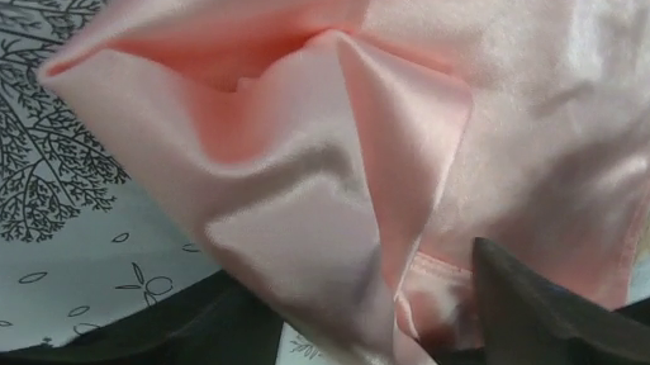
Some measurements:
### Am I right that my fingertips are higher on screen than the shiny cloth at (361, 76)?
no

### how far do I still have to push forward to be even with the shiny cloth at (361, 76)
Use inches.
~0.7 in

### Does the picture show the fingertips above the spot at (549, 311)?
yes

